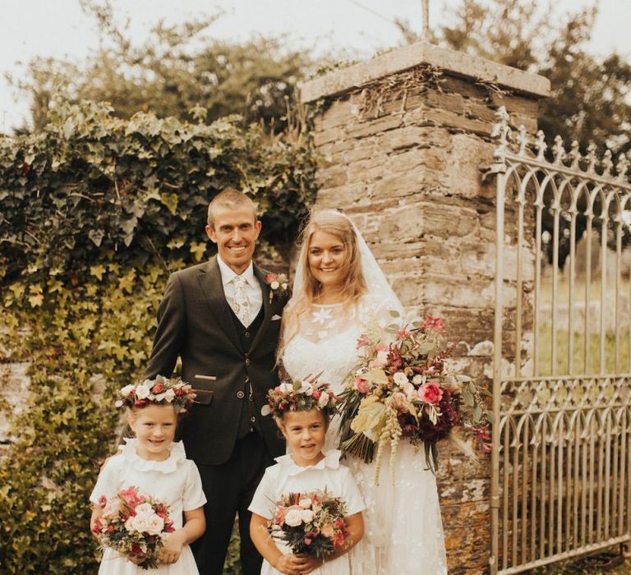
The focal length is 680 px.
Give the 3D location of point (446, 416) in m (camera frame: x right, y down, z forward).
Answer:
(0.57, 0.56, 2.98)

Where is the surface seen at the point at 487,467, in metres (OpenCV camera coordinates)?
(1.13, 1.19, 4.49)

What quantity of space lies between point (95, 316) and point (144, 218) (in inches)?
30.3

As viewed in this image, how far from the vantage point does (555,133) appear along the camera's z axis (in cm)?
1393

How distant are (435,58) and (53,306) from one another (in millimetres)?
3059

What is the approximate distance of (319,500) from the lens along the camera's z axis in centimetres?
283

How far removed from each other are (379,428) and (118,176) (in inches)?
110

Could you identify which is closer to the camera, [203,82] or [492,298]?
[492,298]

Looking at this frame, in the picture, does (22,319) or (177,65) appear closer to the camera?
(22,319)

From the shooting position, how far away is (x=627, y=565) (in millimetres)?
5027

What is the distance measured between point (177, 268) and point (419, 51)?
87.2 inches

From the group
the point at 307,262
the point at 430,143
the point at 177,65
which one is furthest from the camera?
the point at 177,65

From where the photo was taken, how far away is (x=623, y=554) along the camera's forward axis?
516 centimetres

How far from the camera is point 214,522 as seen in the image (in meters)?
3.26

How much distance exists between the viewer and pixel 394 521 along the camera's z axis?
3201mm

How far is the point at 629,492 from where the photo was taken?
198 inches

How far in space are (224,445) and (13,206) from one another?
2501 millimetres

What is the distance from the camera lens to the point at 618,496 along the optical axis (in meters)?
5.42

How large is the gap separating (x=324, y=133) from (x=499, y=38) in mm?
10524

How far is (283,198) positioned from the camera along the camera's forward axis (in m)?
5.16

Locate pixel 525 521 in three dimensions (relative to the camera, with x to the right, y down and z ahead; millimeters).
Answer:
(1386, 1543, 4500)

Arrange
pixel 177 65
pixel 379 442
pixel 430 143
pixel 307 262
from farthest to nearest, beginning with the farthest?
pixel 177 65, pixel 430 143, pixel 307 262, pixel 379 442

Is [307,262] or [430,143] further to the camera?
[430,143]
